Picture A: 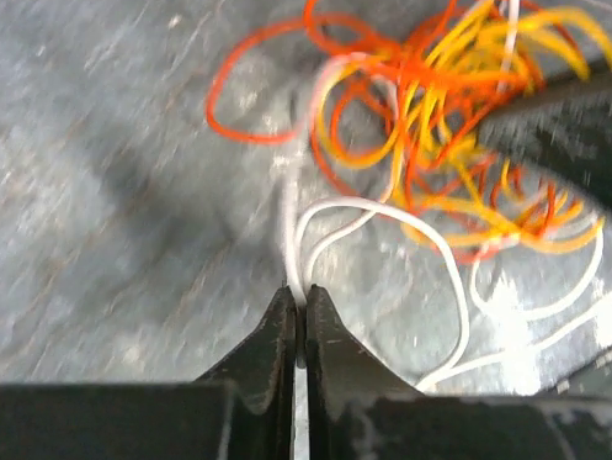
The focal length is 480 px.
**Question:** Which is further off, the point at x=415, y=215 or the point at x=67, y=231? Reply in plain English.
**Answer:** Looking at the point at x=415, y=215 and the point at x=67, y=231, the one further back is the point at x=415, y=215.

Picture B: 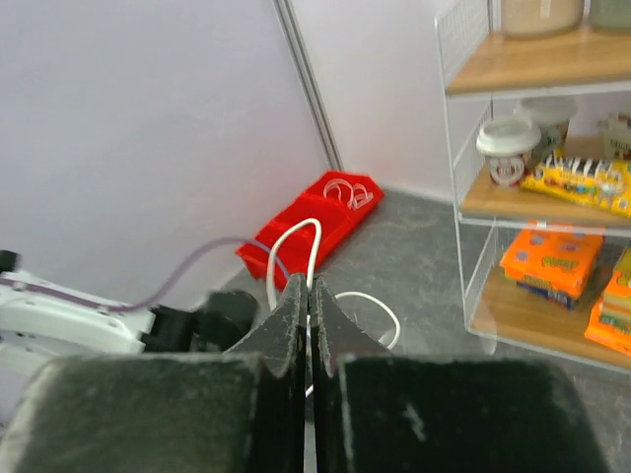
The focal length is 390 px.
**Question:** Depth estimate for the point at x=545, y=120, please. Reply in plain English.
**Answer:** Relative to the camera, the point at x=545, y=120 sits at a depth of 467 mm.

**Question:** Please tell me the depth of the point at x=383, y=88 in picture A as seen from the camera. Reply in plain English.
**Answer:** The point at x=383, y=88 in picture A is at a depth of 151 mm.

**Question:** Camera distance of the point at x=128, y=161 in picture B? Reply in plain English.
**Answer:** The point at x=128, y=161 in picture B is at a depth of 800 mm.

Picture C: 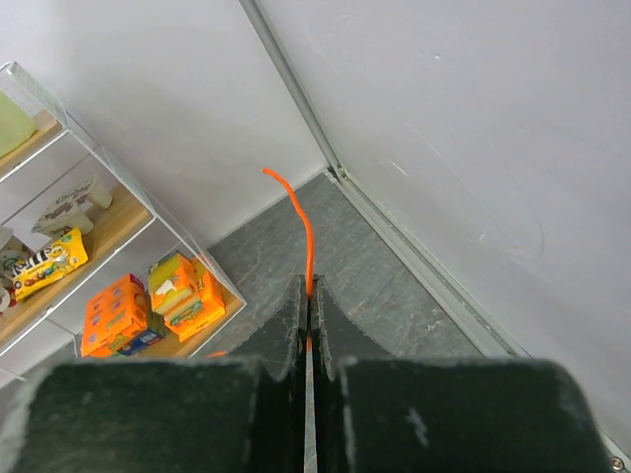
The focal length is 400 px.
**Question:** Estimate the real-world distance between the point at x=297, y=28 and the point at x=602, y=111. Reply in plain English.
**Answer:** distance from the point at x=297, y=28 to the point at x=602, y=111 is roughly 474 mm

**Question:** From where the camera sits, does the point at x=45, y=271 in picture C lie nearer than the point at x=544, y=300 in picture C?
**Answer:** no

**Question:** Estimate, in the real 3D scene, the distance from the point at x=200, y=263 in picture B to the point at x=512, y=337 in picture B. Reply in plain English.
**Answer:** The distance of the point at x=200, y=263 in picture B from the point at x=512, y=337 in picture B is about 713 mm.

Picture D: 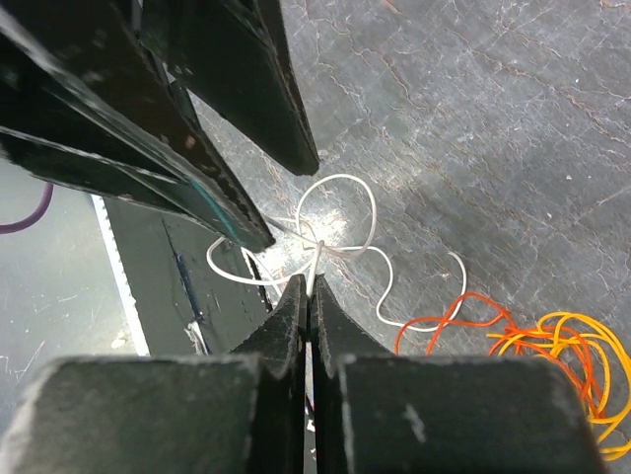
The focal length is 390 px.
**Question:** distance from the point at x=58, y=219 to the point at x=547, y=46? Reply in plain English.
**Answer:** The distance separating the point at x=58, y=219 and the point at x=547, y=46 is roughly 437 mm.

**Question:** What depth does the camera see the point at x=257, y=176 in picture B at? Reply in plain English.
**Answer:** The z-distance from the camera to the point at x=257, y=176 in picture B is 1019 mm.

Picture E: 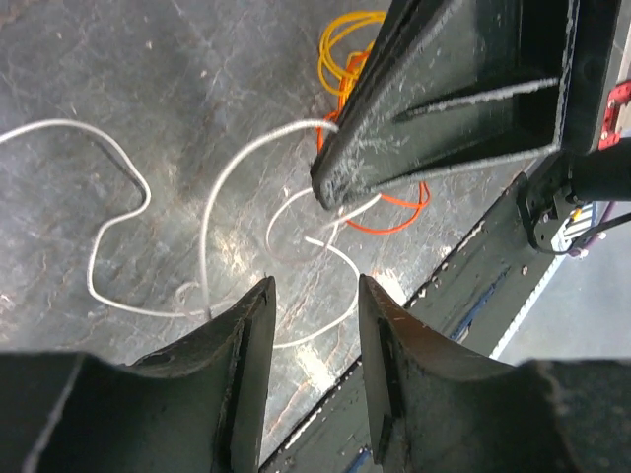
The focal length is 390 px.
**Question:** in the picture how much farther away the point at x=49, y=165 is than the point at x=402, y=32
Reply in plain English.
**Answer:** How much farther the point at x=49, y=165 is than the point at x=402, y=32 from the camera: 42 mm.

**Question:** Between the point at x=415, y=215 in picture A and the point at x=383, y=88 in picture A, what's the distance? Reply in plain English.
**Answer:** In the real scene, the point at x=415, y=215 in picture A and the point at x=383, y=88 in picture A are separated by 46 mm, point to point.

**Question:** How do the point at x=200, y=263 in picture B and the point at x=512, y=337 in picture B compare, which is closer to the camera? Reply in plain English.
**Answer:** Checking the point at x=200, y=263 in picture B against the point at x=512, y=337 in picture B, the one with less depth is the point at x=512, y=337 in picture B.

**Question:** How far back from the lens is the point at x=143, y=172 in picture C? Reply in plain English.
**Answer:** The camera is separated from the point at x=143, y=172 in picture C by 782 mm.

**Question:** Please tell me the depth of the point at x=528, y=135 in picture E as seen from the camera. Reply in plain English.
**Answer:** The distance between the camera and the point at x=528, y=135 in picture E comes out to 130 mm.

